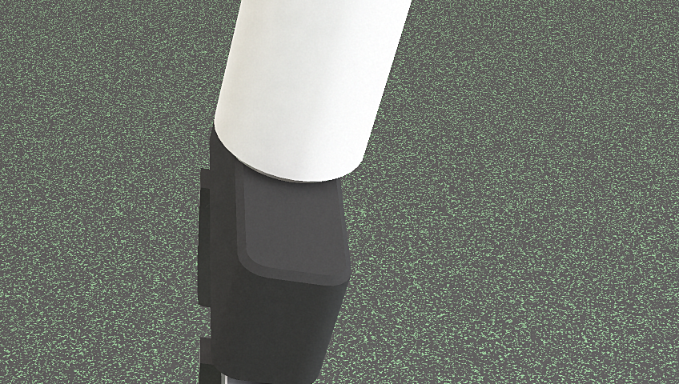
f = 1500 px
- Can you tell me which is farther away, the spot at pixel x=616, y=202 or the spot at pixel x=391, y=81?
A) the spot at pixel x=616, y=202
B) the spot at pixel x=391, y=81
- B
- how far is the spot at pixel x=62, y=121 from the spot at pixel x=227, y=36 in real life
A) 0.38 metres
B) 0.22 metres
C) 0.13 metres
- A
- Say whether the spot at pixel x=62, y=121 sits closer to the lens than the spot at pixel x=227, y=36 does.
A) Yes
B) No
- A
- which is nearer, the spot at pixel x=67, y=219 or the spot at pixel x=286, y=317
A) the spot at pixel x=67, y=219
B) the spot at pixel x=286, y=317
- B
- What depth would a depth sensor at the camera report for the spot at pixel x=295, y=315?
A) 0.38 metres
B) 0.23 metres
C) 0.13 metres
D) 0.08 metres
- A
